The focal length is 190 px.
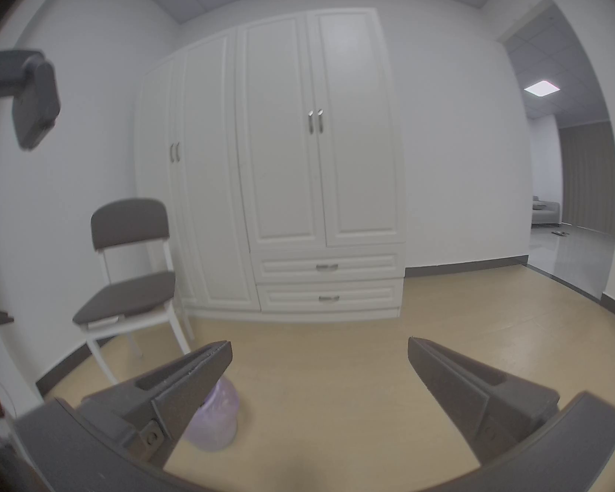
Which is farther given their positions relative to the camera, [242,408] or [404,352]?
[404,352]

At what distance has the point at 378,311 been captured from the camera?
991 mm

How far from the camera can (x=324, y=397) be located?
1.913ft

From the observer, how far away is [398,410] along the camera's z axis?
47.7cm

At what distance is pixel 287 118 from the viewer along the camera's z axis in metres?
0.81

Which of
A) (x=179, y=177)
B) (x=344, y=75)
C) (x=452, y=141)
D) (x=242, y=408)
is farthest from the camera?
(x=452, y=141)

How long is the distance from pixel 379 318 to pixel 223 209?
3.392ft

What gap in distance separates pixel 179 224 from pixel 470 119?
224.6cm

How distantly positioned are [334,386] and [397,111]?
1207 mm

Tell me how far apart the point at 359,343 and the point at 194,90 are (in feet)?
5.29

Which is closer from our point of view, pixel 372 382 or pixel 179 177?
pixel 372 382

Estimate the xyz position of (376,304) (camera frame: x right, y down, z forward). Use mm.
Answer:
(371, 319, 977)

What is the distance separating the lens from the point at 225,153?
2.888ft

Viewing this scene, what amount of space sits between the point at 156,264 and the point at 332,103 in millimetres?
1395

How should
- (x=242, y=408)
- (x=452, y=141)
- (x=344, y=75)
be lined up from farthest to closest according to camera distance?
(x=452, y=141) → (x=344, y=75) → (x=242, y=408)

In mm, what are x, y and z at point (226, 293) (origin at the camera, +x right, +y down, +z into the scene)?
(-481, 280, 1081)

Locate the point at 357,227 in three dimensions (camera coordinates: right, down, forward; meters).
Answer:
(0.236, -0.088, 0.895)

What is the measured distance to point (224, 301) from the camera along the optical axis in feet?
3.60

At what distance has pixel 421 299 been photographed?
113.9cm

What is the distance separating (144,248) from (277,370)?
1.36 m

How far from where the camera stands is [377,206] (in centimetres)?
85.8

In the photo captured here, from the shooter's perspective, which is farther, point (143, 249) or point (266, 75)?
point (143, 249)

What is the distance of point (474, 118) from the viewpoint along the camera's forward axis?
1.05 m
